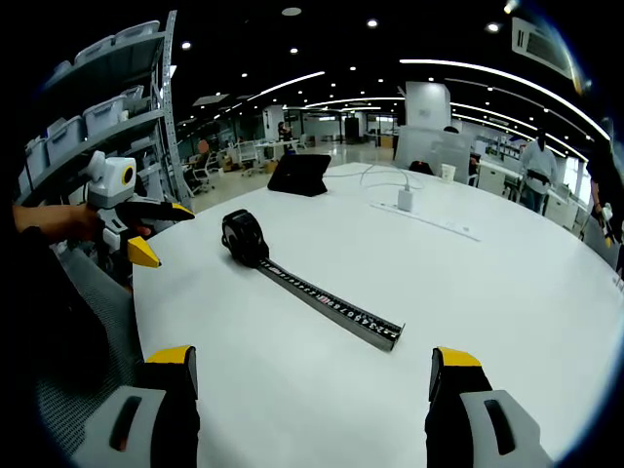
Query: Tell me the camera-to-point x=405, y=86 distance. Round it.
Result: 366 centimeters
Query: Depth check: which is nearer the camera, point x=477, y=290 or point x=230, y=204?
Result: point x=477, y=290
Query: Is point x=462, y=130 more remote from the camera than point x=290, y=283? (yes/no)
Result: yes
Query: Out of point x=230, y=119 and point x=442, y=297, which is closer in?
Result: point x=442, y=297
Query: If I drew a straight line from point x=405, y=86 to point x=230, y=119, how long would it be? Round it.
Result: 496 centimeters
